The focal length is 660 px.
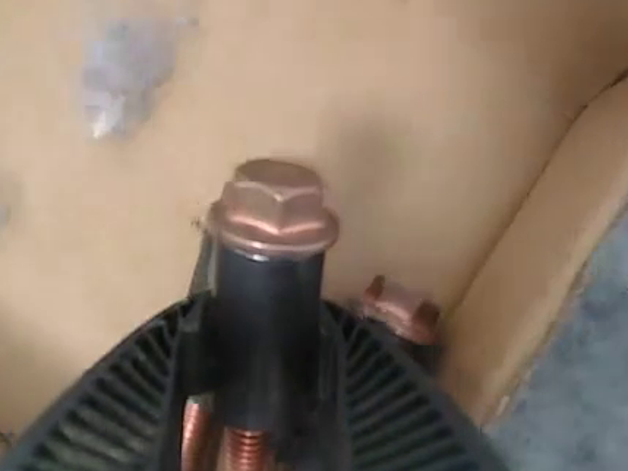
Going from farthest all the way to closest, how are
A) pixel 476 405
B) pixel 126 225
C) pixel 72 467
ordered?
1. pixel 126 225
2. pixel 476 405
3. pixel 72 467

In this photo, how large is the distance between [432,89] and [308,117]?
0.032 meters

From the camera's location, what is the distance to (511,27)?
15.8cm

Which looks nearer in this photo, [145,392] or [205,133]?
[145,392]

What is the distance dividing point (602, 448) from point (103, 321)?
118 millimetres

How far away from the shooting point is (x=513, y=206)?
0.527ft

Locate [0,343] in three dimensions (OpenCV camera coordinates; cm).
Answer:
(-7.5, 2.6, 15.7)

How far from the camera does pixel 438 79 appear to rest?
0.540ft

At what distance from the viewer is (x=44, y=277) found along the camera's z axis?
0.160 m

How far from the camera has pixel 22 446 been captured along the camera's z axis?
0.085m

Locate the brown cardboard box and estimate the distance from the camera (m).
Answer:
(586,190), 0.129 m

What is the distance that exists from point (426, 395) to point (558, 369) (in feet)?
0.222

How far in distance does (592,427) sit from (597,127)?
0.067 metres

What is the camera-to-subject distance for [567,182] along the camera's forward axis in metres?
0.142

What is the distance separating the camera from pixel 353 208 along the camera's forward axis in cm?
16.1

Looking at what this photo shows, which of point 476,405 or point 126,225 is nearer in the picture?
point 476,405

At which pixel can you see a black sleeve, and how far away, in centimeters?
(265,343), 11.5 centimeters

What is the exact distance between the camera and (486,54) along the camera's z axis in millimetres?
165

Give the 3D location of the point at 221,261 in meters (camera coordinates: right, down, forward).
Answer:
(-0.016, 0.004, 0.113)
